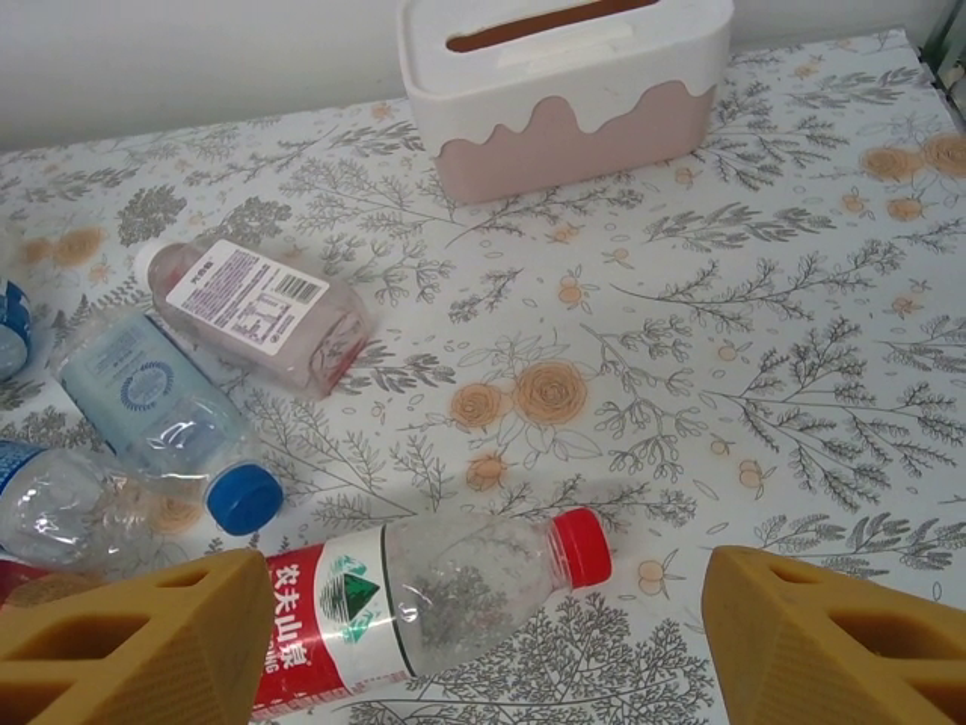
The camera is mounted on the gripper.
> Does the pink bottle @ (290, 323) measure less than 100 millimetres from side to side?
yes
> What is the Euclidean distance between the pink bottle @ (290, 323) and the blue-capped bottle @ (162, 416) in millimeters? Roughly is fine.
78
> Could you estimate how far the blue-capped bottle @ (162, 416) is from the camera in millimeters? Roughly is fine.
294
